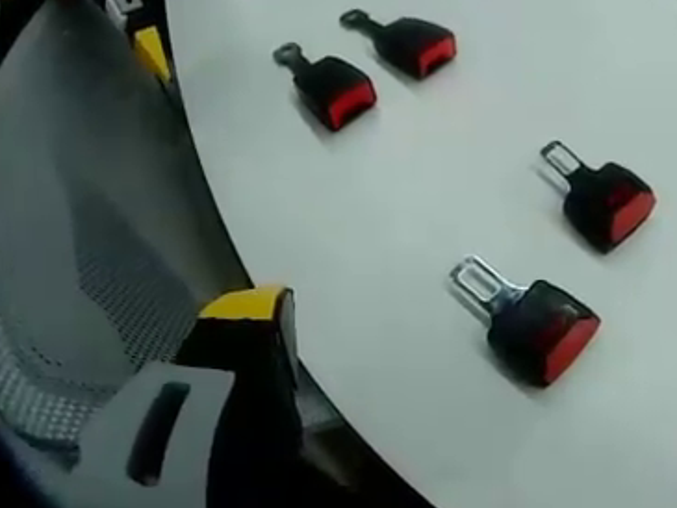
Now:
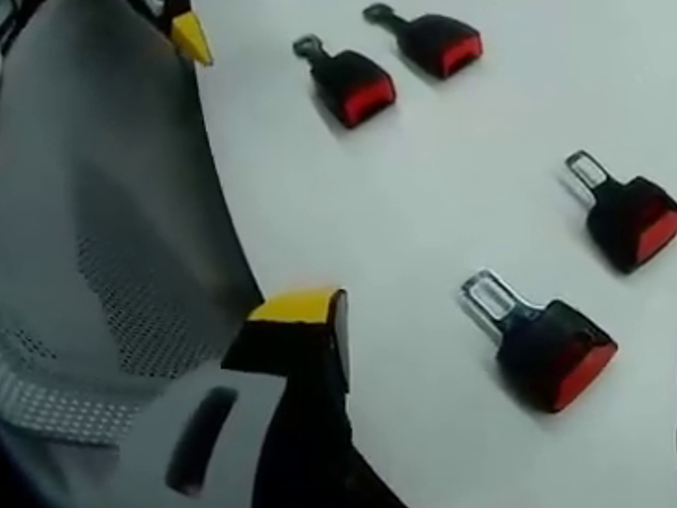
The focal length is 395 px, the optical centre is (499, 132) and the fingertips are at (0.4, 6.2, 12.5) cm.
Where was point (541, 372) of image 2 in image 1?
[529, 349]
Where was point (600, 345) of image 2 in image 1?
[583, 320]
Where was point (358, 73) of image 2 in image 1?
[340, 78]
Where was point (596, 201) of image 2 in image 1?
[571, 187]
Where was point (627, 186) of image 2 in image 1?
[599, 172]
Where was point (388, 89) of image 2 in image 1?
[369, 92]
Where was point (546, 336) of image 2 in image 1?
[531, 315]
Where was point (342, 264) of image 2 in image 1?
[332, 260]
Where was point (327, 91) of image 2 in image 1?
[309, 97]
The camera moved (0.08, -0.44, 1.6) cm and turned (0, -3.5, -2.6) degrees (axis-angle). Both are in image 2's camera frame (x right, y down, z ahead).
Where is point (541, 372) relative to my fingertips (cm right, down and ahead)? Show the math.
In image 1: (529, 349)
Lens distortion: too large to triangulate
Depth by eye ≈ 16.9 cm
Right of the camera ≈ 2.1 cm
Down from the camera ≈ 12.0 cm
Offset = (right, down, depth) - fingertips = (2.1, 12.0, 16.9) - (0.4, 6.2, 12.5) = (1.7, 5.8, 4.4) cm
Between the fingers? no
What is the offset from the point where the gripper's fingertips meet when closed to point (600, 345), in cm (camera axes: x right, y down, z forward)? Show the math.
In image 1: (583, 320)
Lens distortion: too large to triangulate
Depth by eye ≈ 17.4 cm
Right of the camera ≈ 5.1 cm
Down from the camera ≈ 10.8 cm
Offset = (right, down, depth) - fingertips = (5.1, 10.8, 17.4) - (0.4, 6.2, 12.5) = (4.7, 4.6, 4.9) cm
Between the fingers? no
